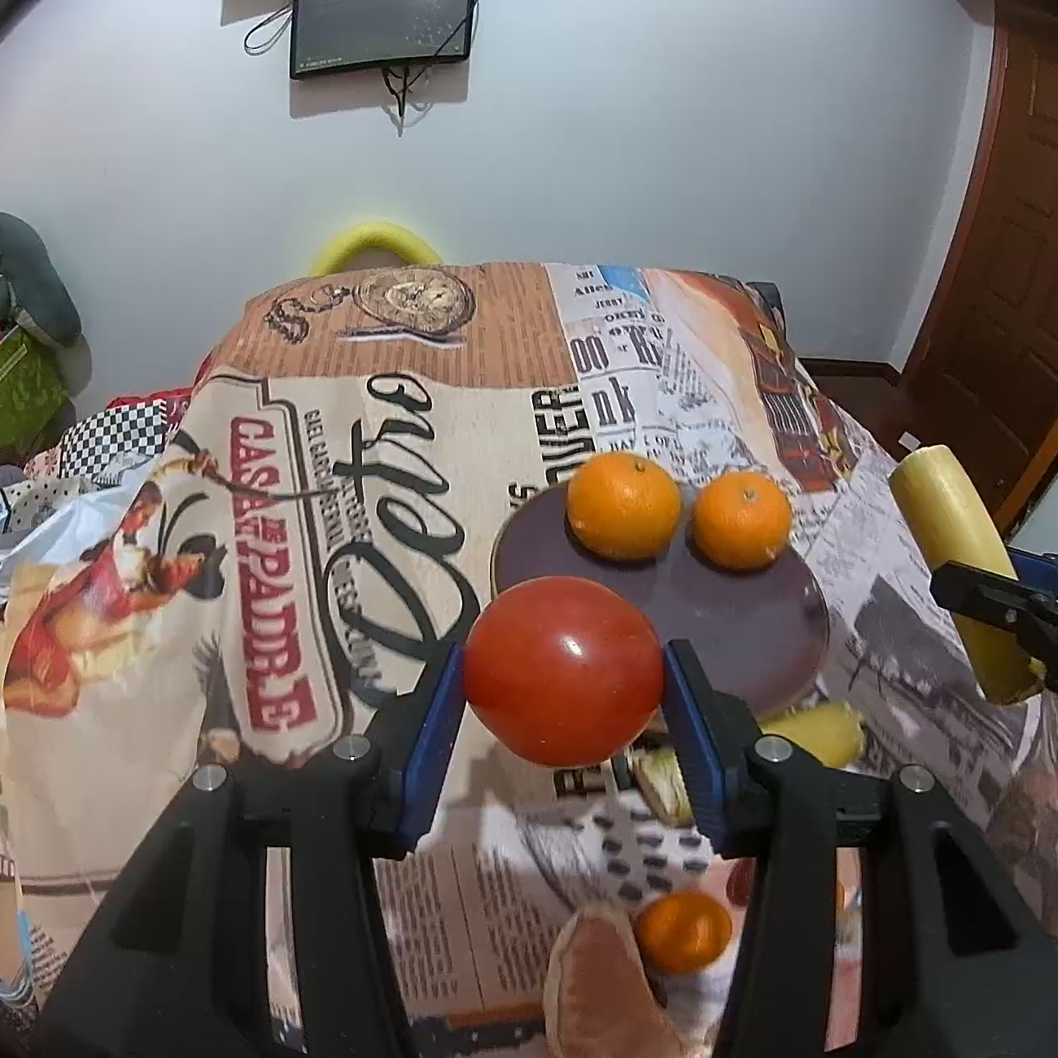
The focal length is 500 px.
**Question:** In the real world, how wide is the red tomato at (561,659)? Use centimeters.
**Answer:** Best guess: 4.6 cm.

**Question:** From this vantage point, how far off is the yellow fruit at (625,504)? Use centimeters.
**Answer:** 26.9 cm, roughly.

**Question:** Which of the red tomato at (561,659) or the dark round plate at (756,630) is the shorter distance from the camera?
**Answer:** That would be the red tomato.

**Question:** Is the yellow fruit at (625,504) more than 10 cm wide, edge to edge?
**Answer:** no

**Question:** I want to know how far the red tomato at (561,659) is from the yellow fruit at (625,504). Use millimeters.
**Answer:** I'd say 175 mm.

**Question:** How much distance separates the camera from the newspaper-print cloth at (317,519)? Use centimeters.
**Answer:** Looks like 29.5 cm.

